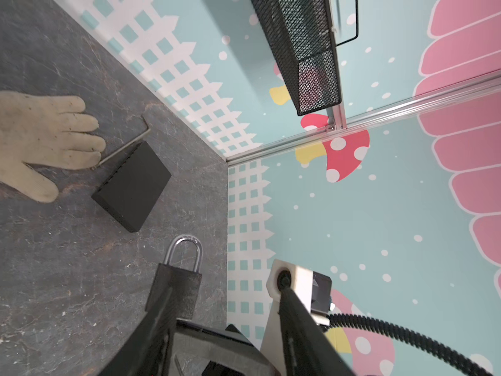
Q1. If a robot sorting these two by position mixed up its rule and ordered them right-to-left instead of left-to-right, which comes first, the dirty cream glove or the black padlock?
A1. the black padlock

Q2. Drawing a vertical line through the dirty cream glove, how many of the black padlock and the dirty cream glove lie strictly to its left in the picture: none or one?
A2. none

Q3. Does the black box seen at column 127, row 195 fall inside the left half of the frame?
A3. yes

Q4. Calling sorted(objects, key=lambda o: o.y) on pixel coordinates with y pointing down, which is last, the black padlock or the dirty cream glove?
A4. the black padlock

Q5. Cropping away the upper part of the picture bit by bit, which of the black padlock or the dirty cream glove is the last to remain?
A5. the black padlock

